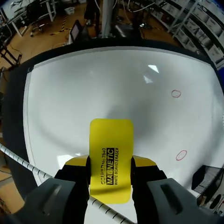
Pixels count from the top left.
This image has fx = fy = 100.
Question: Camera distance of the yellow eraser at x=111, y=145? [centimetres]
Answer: Estimated at 9.2 centimeters.

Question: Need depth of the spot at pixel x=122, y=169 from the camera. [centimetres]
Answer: Roughly 8.6 centimeters.

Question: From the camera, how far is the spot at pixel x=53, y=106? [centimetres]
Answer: I'd estimate 17.6 centimeters.

